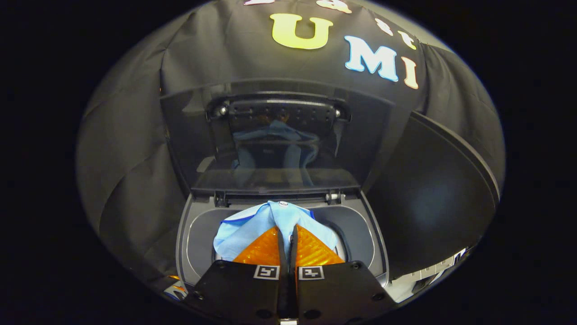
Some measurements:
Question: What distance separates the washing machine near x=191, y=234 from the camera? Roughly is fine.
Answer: 19cm, roughly.

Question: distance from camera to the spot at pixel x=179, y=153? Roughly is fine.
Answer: 22cm or so.

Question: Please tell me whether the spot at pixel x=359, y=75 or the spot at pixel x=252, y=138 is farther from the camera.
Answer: The spot at pixel x=359, y=75 is further away.

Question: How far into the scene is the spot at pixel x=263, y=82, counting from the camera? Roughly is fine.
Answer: I'd say 16cm.

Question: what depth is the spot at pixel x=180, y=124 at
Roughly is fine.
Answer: Approximately 18cm.

